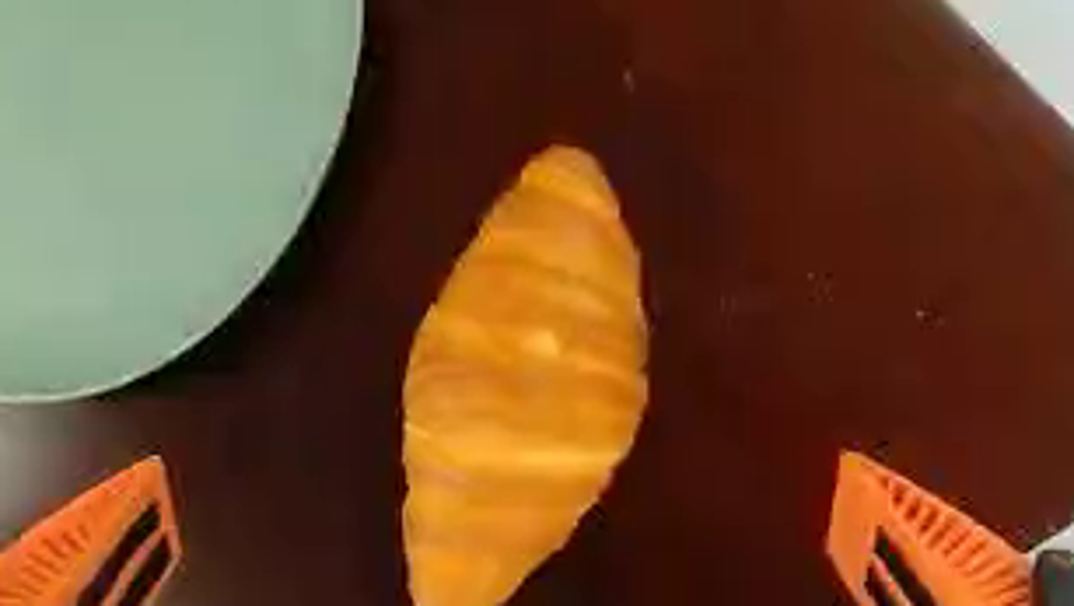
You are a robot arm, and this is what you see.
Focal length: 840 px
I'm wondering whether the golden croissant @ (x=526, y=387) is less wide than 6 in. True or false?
True.

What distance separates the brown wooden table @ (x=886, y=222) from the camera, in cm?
24 cm.

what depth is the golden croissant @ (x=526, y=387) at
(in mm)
222 mm.

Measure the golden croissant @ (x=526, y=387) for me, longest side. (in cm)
12 cm.

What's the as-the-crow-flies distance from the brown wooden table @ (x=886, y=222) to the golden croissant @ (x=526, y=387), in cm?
12 cm.

